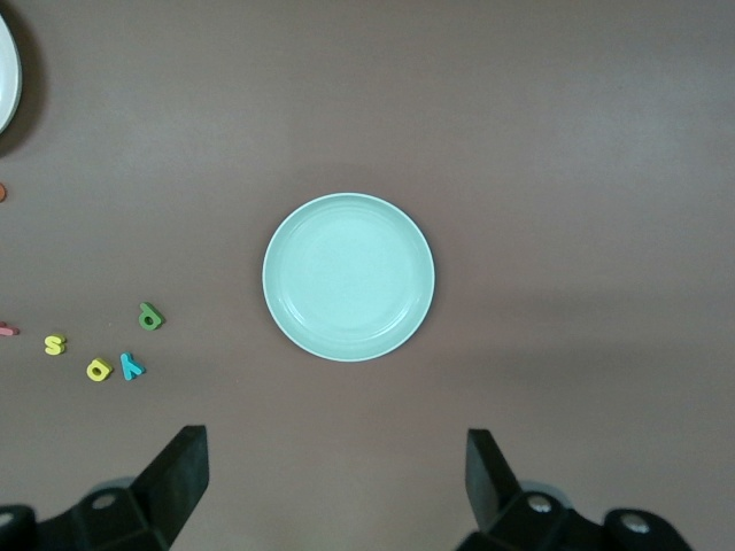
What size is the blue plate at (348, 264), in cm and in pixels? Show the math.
Physical size ≈ 19.7 cm
Edge pixels: (263, 277), (434, 277)
Size in pixels = 434 - 263 = 171 px
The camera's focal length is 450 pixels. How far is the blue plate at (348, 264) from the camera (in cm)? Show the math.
Depth = focal length * physical size / size in pixels = 450 * 19.7 / 171 = 51.8 cm
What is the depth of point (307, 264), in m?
0.526
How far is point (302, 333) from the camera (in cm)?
53.6
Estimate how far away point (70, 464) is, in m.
0.582
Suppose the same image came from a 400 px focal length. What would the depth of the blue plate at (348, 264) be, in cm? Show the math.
Depth = focal length * physical size / size in pixels = 400 * 19.7 / 171 = 46.1 cm
